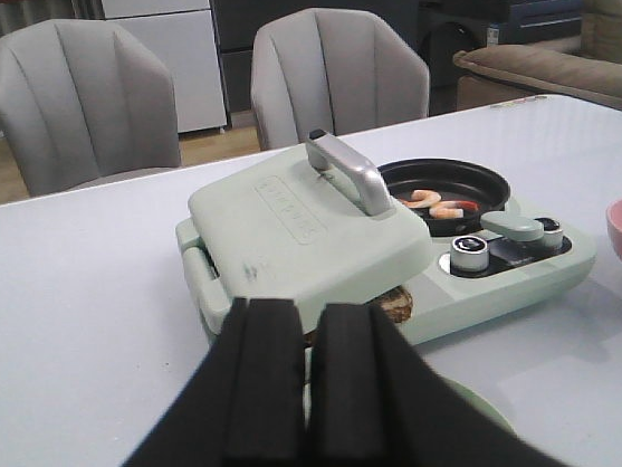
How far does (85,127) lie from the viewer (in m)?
1.664

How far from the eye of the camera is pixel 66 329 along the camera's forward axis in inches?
22.13

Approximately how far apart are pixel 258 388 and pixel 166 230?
0.674m

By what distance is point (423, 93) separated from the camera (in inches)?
55.81

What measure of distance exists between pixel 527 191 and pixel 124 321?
1.791ft

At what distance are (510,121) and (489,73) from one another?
0.911m

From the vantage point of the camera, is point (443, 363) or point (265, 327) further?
point (443, 363)

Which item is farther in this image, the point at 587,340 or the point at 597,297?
the point at 597,297

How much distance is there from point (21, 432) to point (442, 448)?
0.470 m

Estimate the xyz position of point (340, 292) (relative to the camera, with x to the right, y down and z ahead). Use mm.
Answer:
(22, 44, 412)

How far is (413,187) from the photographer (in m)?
0.665

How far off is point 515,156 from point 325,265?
0.567m

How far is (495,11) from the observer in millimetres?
2024

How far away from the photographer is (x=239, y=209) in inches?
20.78

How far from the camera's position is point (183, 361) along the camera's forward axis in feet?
1.658

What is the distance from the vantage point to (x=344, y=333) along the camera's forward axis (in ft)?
0.344

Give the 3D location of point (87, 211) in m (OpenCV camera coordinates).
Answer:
(-0.326, -0.032, 0.804)

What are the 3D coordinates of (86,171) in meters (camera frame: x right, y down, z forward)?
(-0.691, -0.191, 1.692)

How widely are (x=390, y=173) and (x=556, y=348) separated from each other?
0.276 m

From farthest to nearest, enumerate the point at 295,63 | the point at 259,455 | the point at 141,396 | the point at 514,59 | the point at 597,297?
the point at 514,59, the point at 295,63, the point at 597,297, the point at 141,396, the point at 259,455

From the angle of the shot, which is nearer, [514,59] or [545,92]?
[545,92]

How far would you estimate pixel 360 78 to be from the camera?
1.466 metres

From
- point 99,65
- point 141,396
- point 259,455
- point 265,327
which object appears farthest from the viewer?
point 99,65
